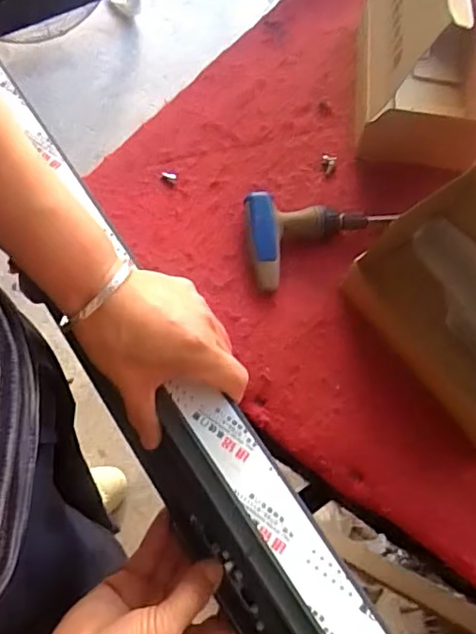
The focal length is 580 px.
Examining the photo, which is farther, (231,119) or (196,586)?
(231,119)

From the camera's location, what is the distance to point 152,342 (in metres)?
0.358

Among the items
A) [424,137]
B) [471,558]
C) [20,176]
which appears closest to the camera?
[20,176]

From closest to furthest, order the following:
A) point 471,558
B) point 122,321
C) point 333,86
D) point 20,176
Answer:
1. point 20,176
2. point 122,321
3. point 471,558
4. point 333,86

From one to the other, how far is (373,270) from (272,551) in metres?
0.253

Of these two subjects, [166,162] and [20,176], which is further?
[166,162]

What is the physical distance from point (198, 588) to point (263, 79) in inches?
18.56

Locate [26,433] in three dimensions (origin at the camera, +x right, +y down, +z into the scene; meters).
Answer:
(-0.121, 0.066, 0.325)

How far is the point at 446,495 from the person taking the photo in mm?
449

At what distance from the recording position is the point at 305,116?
1.898ft

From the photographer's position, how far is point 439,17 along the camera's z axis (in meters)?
0.452

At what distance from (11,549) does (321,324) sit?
0.292 m

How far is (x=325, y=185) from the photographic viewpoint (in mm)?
551

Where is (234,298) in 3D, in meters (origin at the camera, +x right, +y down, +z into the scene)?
(-0.003, -0.016, 0.489)

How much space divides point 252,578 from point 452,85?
20.70 inches

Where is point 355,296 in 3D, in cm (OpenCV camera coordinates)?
(10.0, -1.7, 49.7)

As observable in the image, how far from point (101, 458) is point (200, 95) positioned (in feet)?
2.802

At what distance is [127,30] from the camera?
5.209 ft

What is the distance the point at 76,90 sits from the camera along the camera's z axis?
1.506 meters

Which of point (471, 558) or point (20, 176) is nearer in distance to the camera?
point (20, 176)

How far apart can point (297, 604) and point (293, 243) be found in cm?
29.0

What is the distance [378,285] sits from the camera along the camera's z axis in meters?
0.499

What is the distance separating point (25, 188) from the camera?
0.312 m
